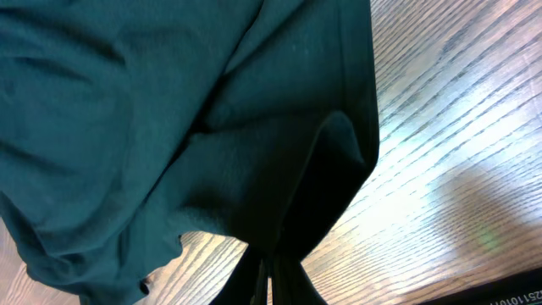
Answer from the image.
* **the surface at column 261, row 33 depth (from camera):** 18.2 cm
* **depth reading for the surface at column 51, row 202:** 25.7 cm
* **the surface at column 153, row 45 depth (from camera):** 19.0 cm
* **depth reading for the surface at column 497, row 229:** 21.6 cm
* **estimated depth of the surface at column 529, row 83:** 16.4 cm
* **depth to the surface at column 442, row 50:** 16.6 cm
* **the surface at column 51, row 202–the surface at column 442, row 50 distance:** 34.2 cm
